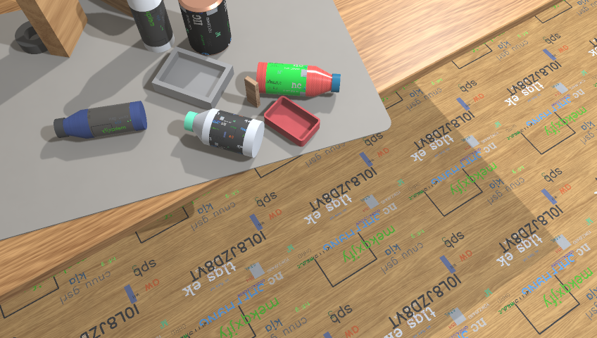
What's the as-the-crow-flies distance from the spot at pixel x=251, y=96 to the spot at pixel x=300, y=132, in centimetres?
10
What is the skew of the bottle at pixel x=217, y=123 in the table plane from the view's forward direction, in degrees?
74
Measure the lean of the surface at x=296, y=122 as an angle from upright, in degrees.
90
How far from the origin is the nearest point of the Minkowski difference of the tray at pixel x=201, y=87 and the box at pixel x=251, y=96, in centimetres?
4
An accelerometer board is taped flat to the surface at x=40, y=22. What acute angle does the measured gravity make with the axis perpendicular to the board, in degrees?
90
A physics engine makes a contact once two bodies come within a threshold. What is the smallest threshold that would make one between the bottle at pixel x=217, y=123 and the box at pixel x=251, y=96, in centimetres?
4
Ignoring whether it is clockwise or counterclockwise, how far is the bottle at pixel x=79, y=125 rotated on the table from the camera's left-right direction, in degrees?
11
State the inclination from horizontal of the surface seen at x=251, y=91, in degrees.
90
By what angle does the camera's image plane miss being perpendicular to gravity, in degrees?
27
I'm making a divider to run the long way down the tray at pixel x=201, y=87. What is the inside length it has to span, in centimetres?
9
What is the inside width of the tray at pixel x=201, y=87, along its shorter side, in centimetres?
7
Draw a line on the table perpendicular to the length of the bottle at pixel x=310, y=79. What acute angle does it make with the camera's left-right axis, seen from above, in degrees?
86
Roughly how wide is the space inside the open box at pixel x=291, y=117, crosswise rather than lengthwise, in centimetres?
5
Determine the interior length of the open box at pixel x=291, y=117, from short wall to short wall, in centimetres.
7
